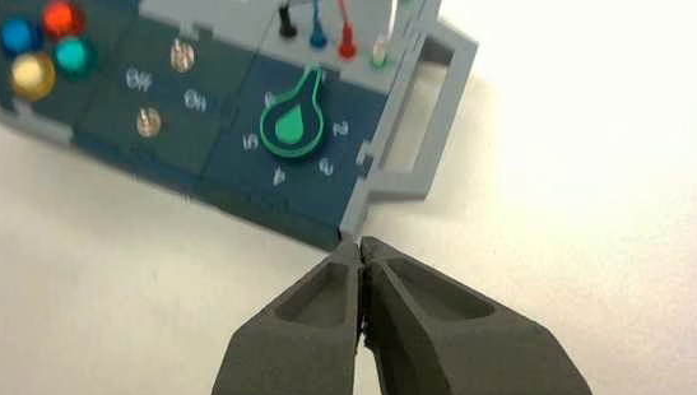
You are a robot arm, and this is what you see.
What's the distance from my viewpoint to the spot at pixel column 605, row 119? (Unit: m) A rough figure will do. Return JSON.
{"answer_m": 0.45}

Guess how far the spot at pixel column 156, row 213 is from the lens. (Unit: m) A rough figure will do. Return JSON.
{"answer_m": 0.44}

Depth of the spot at pixel column 84, row 88 from the viewer? (Unit: m) A rough figure will do. Return JSON.
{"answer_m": 0.37}

Tell me the distance from the viewpoint to the spot at pixel column 582, row 333. (Unit: m) A rough figure will do. Return JSON.
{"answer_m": 0.42}

The spot at pixel column 287, row 184 or the spot at pixel column 450, row 344: which one is farther away from the camera? Return JSON.
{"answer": "spot at pixel column 287, row 184"}

